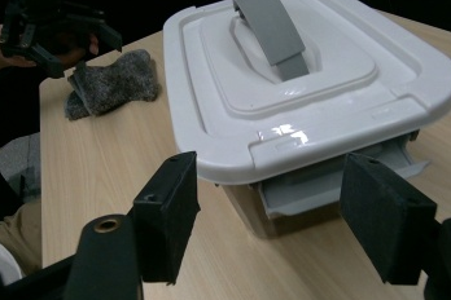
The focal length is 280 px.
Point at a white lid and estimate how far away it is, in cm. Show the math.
Position in the image: (262, 124)
Opposite edges: (169, 106), (437, 50)
Span in the image = √((437 − 169)² + (106 − 50)²) = 274 px
Actual span ≈ 17.8 cm
Distance = focal length × actual span / span in the image = 280 × 17.8 / 274 = 18.2 cm
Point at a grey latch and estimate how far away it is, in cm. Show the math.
Position in the image: (262, 12)
Opposite edges: (259, 42), (292, 21)
Span in the image = √((292 − 259)² + (42 − 21)²) = 39 px
Actual span ≈ 3.0 cm
Distance = focal length × actual span / span in the image = 280 × 3.0 / 39 = 21.5 cm
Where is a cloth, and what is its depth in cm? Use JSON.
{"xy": [113, 84], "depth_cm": 42.7}
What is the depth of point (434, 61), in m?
0.17
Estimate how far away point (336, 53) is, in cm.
20.4
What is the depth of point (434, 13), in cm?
141.1
